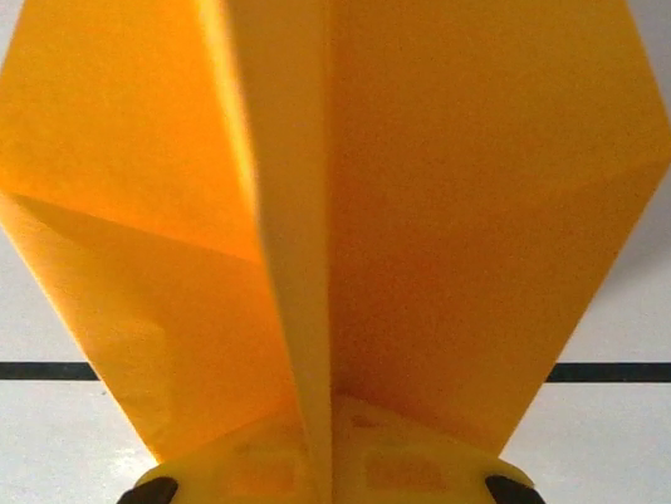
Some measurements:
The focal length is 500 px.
Estimate how far from the lens the plane at column 442, row 162 is. (Unit: inches) Return JSON.

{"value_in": 3.0}

Estimate how far from the lens pixel column 508, row 19 is. (Unit: inches) Return JSON.

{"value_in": 2.8}

Estimate how far from the lens pixel column 533, row 49 is. (Unit: inches) Return JSON.

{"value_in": 2.9}

Estimate how far from the lens pixel column 130, row 73 is. (Unit: inches) Return JSON.

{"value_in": 2.6}

